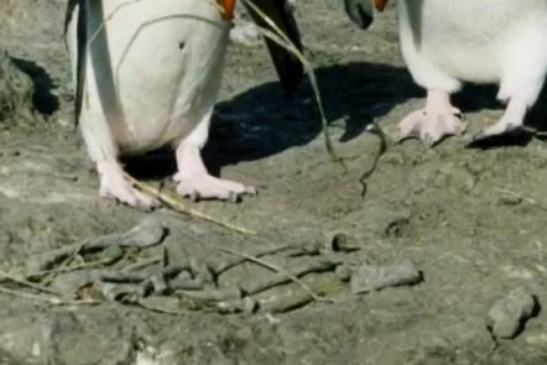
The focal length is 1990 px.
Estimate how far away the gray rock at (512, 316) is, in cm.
431.6
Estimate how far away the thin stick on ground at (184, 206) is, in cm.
495.3
